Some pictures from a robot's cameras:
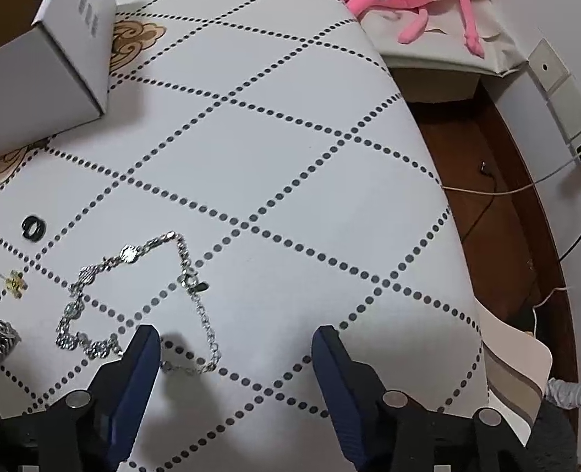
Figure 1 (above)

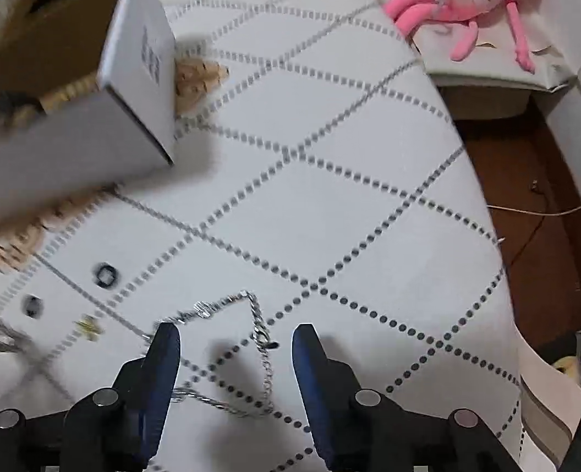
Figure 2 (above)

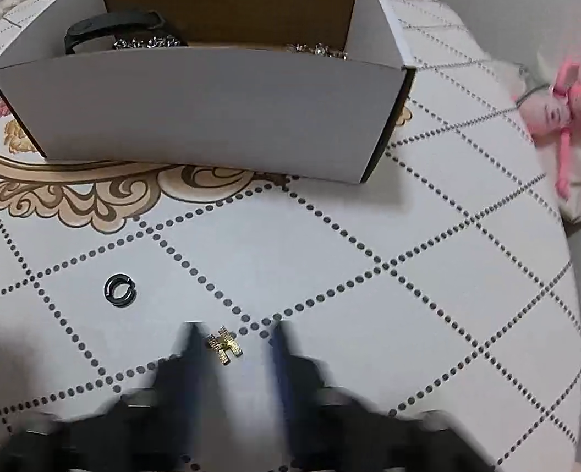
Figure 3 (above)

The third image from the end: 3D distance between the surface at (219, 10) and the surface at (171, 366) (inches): 8
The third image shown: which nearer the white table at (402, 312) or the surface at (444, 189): white table at (402, 312)
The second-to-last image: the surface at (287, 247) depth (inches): 6
